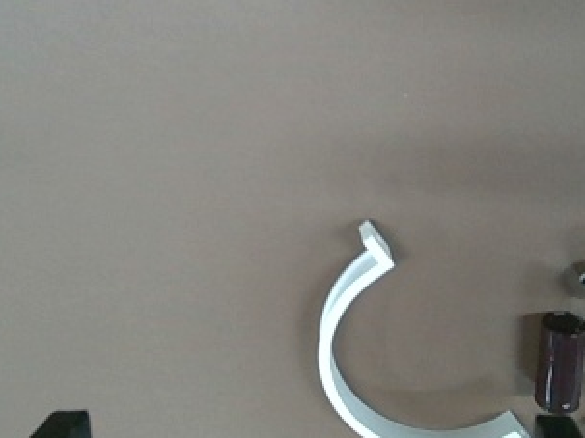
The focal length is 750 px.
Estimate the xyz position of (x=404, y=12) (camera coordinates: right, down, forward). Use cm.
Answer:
(6.5, -12.0, 42.3)

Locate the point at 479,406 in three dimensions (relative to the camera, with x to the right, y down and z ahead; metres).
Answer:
(0.131, 0.130, 0.519)

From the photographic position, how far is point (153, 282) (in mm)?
500

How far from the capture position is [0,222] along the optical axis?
0.491 meters

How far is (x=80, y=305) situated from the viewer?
0.509 metres

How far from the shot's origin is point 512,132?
445 millimetres

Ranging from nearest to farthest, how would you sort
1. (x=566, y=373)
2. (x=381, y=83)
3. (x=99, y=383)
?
(x=381, y=83) → (x=566, y=373) → (x=99, y=383)

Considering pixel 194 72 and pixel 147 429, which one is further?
pixel 147 429

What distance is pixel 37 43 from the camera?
44.6cm

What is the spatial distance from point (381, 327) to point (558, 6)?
9.17 inches

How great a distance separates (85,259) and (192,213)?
7.7 cm

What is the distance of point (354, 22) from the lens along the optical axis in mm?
428

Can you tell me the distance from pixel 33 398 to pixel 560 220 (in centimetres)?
37.6

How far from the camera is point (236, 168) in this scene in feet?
1.530

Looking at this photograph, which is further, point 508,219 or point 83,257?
point 83,257

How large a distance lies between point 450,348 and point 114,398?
23.3cm

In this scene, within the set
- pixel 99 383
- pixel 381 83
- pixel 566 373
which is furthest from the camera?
pixel 99 383

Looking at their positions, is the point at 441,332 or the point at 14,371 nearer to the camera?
the point at 441,332

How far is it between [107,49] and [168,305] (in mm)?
170

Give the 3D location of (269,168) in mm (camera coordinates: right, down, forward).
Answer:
(-13, -31, 465)

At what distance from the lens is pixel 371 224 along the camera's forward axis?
472 mm

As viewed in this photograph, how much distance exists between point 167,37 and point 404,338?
0.809ft

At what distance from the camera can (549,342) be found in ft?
1.557
